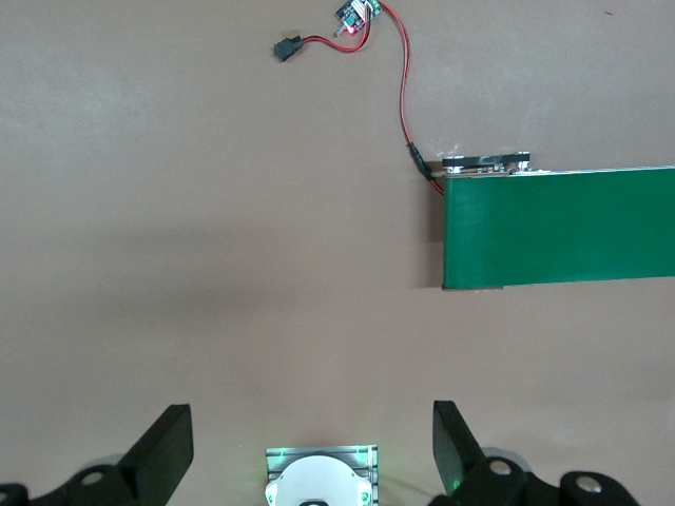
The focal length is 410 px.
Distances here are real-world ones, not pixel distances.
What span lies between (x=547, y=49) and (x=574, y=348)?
1.492ft

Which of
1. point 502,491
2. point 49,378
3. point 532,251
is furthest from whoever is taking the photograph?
point 49,378

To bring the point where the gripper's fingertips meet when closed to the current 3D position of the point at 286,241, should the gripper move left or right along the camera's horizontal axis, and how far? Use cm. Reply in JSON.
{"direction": "left", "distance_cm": 7.0}

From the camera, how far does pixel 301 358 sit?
2.164 feet

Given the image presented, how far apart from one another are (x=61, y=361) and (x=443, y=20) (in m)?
0.77

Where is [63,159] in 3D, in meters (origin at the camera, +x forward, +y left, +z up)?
(0.570, 0.390, 0.138)

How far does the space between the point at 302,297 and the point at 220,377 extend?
19.5 centimetres

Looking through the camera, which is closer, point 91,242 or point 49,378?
point 91,242

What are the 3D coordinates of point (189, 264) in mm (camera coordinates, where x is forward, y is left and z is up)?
(614, 228, -10)

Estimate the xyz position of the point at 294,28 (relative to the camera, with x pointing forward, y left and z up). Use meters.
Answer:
(0.529, 0.060, 0.298)

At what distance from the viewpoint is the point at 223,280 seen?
0.62 m

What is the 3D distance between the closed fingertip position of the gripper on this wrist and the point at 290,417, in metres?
0.57

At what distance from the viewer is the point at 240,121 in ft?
1.84

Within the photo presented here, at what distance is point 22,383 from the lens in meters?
0.66

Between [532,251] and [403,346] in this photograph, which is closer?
[532,251]

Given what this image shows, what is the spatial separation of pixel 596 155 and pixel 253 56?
49.6 centimetres

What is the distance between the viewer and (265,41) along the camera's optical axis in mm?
532

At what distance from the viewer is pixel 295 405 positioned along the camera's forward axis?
0.68 metres

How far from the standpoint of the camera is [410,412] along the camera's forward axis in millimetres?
690

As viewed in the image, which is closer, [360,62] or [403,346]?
[360,62]

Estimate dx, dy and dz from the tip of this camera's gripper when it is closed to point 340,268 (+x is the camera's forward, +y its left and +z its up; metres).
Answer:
(0.455, -0.009, 0.046)

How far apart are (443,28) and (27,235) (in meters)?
0.66

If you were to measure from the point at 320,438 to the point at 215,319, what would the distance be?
0.899ft

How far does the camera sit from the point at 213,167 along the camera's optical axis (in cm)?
57.6

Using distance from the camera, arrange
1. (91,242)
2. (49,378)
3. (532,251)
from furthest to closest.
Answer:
(49,378), (91,242), (532,251)

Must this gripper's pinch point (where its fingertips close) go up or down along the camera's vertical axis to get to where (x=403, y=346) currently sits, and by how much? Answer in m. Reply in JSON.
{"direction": "down", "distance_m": 0.080}

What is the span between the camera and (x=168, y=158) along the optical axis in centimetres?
57.2
